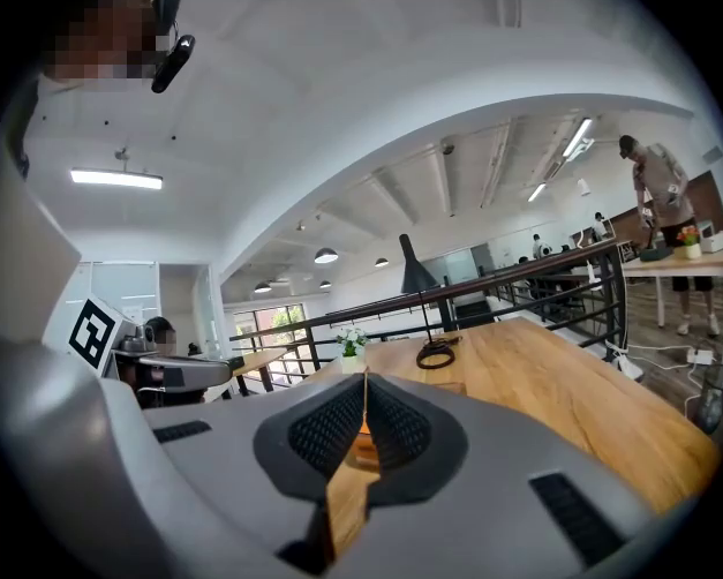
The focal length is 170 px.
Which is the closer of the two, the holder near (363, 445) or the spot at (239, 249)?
the holder near (363, 445)

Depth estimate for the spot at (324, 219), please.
about 440.8 cm

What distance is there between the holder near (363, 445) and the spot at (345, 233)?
about 573.6 cm

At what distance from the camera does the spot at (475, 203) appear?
about 498.8 cm

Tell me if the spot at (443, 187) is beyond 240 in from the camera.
no

